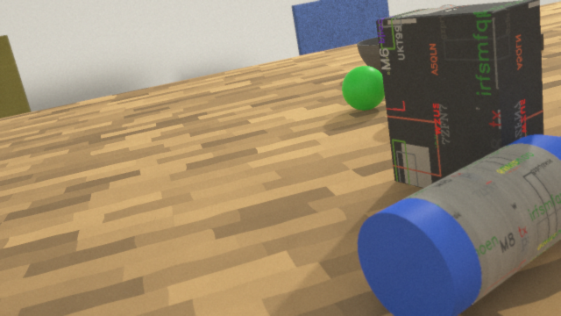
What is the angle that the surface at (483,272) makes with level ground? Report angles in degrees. About 90°.
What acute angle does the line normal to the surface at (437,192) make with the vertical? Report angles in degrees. About 1°.
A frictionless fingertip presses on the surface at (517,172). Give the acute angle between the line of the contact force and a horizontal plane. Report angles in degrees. About 62°.
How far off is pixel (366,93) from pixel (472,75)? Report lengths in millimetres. About 240 millimetres.
